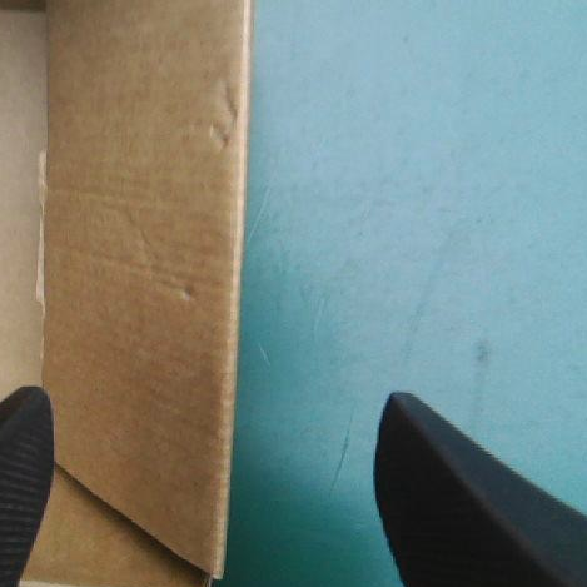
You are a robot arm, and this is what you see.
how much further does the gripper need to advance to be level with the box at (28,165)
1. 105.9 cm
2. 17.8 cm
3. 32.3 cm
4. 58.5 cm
2
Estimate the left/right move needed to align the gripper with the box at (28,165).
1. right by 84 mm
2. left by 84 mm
2
